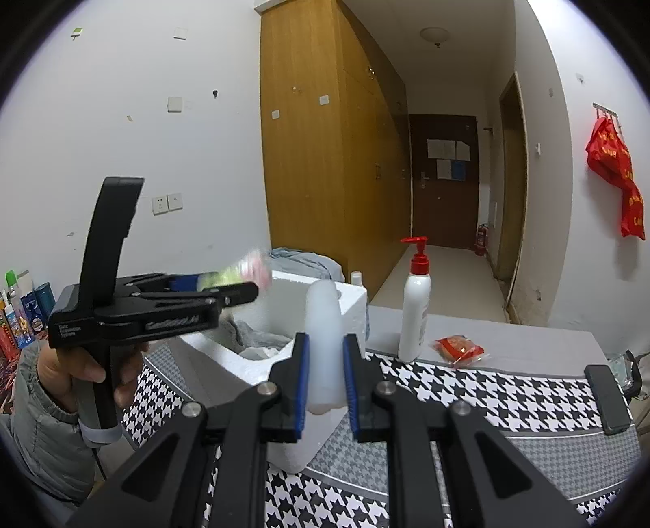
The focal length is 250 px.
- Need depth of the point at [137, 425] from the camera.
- 24.3 cm
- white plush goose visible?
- no
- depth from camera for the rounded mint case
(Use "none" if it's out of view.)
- none
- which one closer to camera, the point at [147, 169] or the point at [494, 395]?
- the point at [494, 395]
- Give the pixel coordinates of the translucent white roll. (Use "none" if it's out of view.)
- [323, 345]
